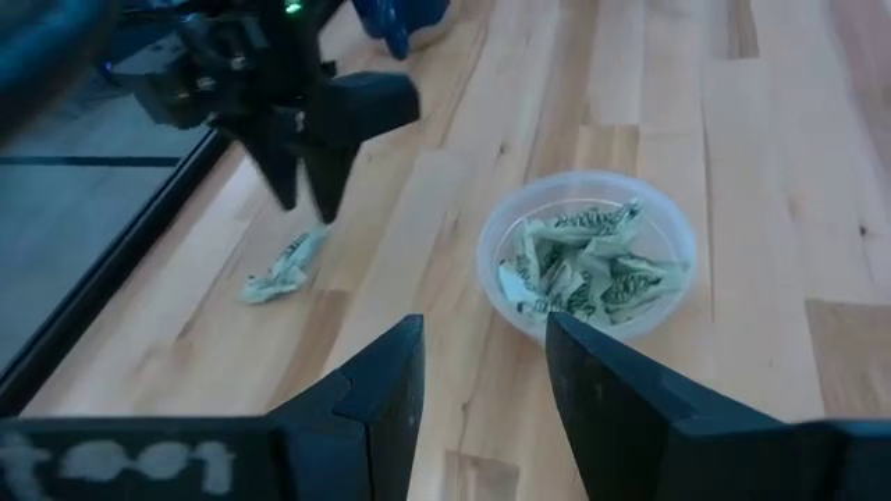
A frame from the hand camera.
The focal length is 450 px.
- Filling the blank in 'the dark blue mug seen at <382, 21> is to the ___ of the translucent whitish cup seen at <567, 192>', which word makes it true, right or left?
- left
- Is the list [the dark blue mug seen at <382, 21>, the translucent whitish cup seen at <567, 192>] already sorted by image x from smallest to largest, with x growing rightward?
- yes
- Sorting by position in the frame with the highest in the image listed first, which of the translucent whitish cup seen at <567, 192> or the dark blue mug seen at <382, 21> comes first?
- the dark blue mug
